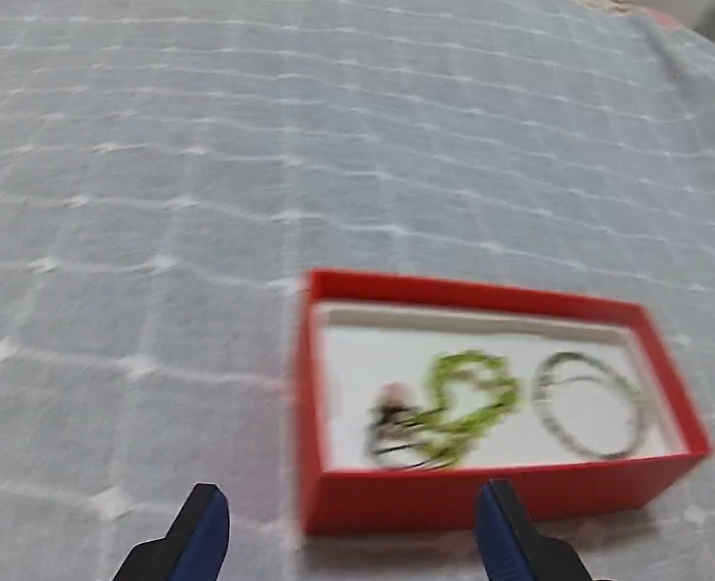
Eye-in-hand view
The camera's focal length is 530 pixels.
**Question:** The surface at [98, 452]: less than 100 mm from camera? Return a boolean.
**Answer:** False

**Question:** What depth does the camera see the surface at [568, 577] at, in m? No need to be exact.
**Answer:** Around 0.07 m.

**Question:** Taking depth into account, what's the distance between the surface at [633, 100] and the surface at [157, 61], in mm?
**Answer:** It's about 639 mm.

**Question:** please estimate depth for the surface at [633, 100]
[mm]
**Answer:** It's about 678 mm away.

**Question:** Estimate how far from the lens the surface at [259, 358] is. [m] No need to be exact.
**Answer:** Looks like 0.25 m.

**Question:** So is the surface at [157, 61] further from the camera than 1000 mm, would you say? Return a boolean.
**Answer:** False

